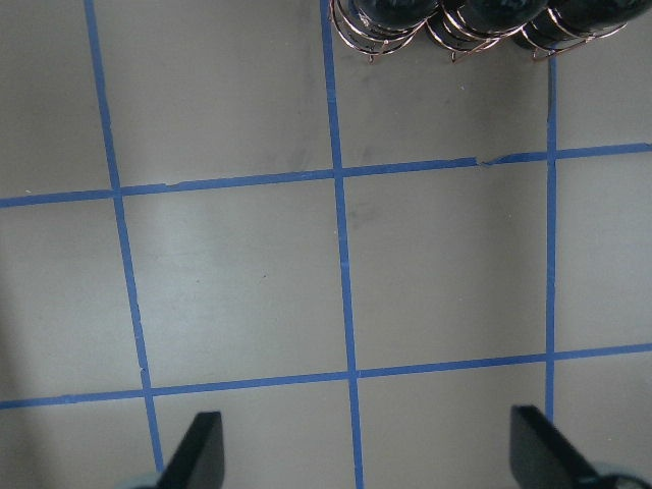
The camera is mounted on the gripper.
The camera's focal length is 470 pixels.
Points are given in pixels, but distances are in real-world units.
* **distance from the point at x=466, y=186 to the point at x=172, y=201:** 12.9 inches
* **distance from camera to the point at x=466, y=186:** 20.7 inches
* **farther item, the point at x=172, y=201 vs the point at x=553, y=453:** the point at x=172, y=201
* **camera range to the point at x=257, y=458:** 22.9 inches
* **real distance the point at x=202, y=290 to the point at x=257, y=458:** 8.8 inches
* **depth to the point at x=202, y=290:** 21.3 inches
